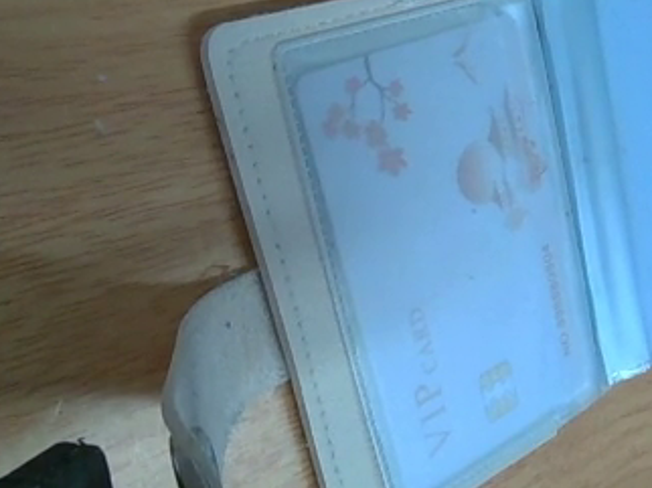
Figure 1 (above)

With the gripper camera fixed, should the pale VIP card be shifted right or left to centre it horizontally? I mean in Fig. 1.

left

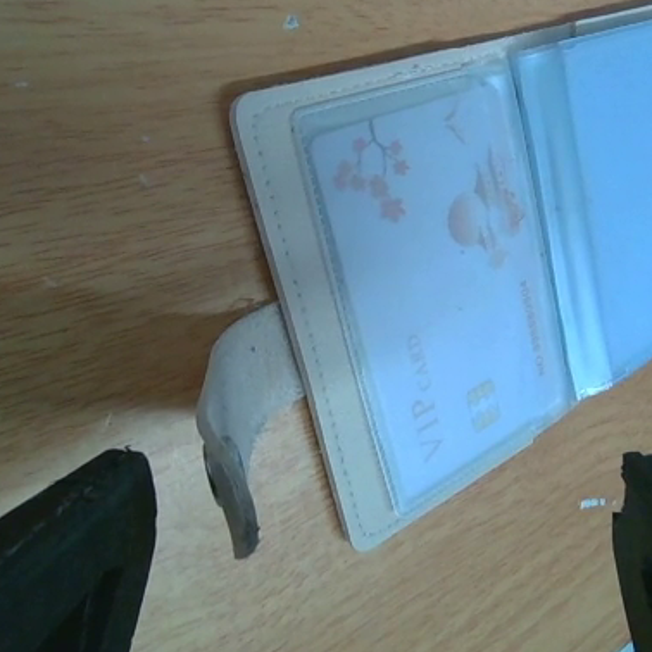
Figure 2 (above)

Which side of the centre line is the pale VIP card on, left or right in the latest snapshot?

right

